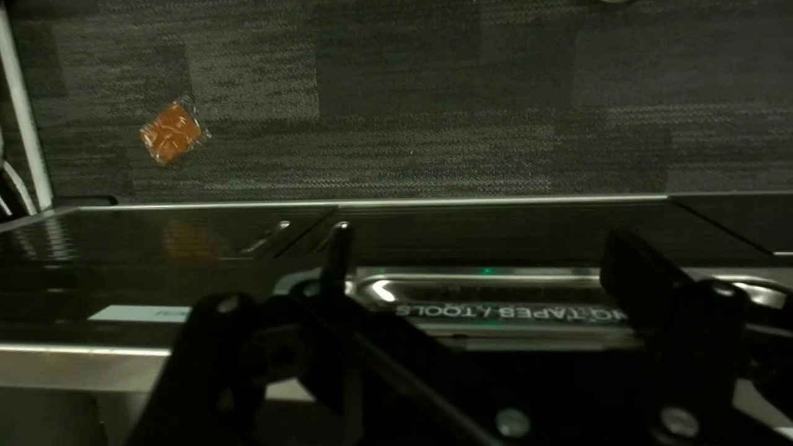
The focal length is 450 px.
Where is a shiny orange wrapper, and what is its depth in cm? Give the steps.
Position in the image: (171, 134)
Edge pixels: (161, 111), (187, 152)
Span in pixels = √((187 − 161)² + (152 − 111)²) = 49 px
Actual span ≈ 11.8 cm
Distance from the camera = focal length × actual span ÷ span in pixels = 450 × 11.8 ÷ 49 = 108.4 cm
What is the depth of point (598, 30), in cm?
97.2
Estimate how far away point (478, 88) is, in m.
1.034
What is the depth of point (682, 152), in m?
1.024
